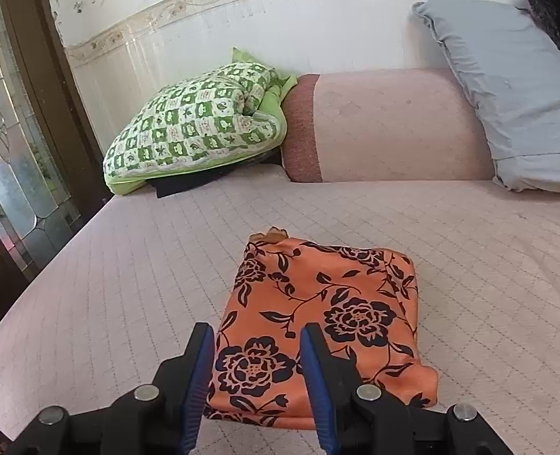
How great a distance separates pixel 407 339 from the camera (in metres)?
0.312

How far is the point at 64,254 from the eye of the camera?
0.695m

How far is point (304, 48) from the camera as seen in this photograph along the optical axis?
0.915 meters

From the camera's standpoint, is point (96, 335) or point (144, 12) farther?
point (144, 12)

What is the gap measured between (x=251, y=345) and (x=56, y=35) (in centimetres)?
137.3

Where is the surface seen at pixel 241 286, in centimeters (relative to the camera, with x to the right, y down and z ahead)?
(-4.8, 7.4, 40.4)

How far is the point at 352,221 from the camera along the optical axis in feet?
1.970

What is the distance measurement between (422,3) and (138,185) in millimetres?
973

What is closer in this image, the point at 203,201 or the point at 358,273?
the point at 358,273

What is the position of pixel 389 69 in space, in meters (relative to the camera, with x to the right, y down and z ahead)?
(0.343, -0.487, 0.882)

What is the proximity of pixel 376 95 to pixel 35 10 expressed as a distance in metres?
1.300

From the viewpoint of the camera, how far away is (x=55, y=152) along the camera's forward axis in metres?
1.021

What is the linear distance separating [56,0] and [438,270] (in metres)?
1.578

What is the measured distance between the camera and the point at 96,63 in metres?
1.088

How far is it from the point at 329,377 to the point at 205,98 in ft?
2.292

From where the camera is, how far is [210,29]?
937mm

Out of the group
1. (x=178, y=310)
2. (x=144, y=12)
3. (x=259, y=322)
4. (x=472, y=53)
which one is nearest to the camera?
(x=259, y=322)

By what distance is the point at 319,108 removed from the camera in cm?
75.4

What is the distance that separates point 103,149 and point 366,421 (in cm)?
146.9

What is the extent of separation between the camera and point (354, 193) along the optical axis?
2.263 ft

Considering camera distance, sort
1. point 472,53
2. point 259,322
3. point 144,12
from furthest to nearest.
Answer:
point 144,12 > point 472,53 > point 259,322

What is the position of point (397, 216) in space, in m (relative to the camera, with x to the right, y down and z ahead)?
(0.221, -0.021, 0.589)

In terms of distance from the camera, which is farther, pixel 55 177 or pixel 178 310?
pixel 55 177
